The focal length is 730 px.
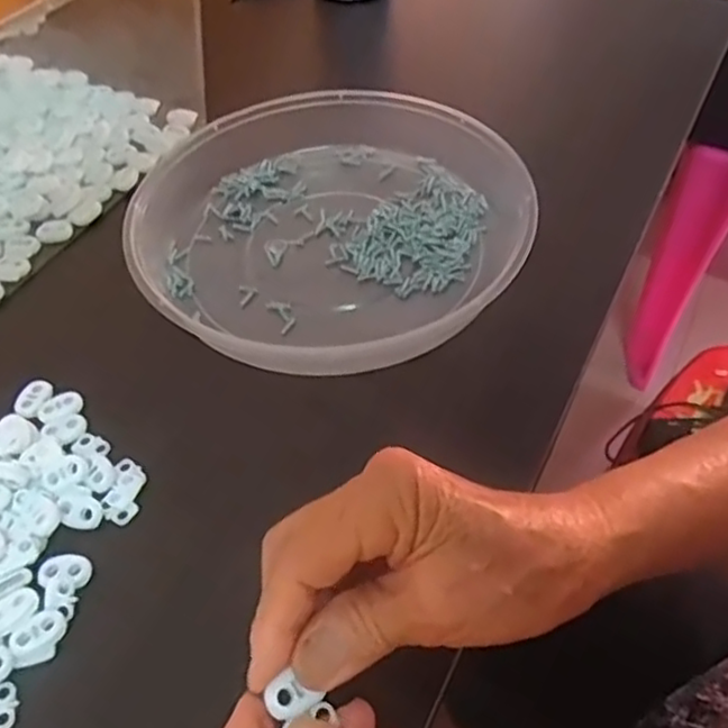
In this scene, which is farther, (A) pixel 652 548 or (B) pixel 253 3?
(B) pixel 253 3

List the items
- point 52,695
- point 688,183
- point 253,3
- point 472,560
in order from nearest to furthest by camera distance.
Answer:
point 472,560
point 52,695
point 253,3
point 688,183

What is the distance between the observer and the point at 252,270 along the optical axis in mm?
446

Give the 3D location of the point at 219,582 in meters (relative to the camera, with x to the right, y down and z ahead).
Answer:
(-0.066, 0.100, 0.333)

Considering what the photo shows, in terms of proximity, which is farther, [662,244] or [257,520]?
[662,244]

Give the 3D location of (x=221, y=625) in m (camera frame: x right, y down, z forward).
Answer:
(-0.063, 0.116, 0.323)

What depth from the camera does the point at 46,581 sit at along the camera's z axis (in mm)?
314

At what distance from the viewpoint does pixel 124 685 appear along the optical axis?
29.8 centimetres

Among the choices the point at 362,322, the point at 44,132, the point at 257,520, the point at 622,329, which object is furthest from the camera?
the point at 622,329

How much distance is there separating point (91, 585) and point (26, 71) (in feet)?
1.540

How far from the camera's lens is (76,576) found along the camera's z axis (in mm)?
317

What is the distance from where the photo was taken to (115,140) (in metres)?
0.535

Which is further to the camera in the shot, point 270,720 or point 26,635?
point 26,635

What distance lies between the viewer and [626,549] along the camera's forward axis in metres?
0.242

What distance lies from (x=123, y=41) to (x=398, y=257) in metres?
0.410

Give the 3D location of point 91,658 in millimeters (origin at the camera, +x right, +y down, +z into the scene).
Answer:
(-113, 122, 301)

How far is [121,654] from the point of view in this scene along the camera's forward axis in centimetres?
30.5

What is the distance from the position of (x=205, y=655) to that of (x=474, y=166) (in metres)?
0.332

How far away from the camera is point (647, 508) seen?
253 mm

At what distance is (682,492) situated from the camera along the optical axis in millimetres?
260

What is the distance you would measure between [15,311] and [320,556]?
0.296m

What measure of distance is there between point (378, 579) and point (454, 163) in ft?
1.067

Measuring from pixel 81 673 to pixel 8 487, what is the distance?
0.314ft
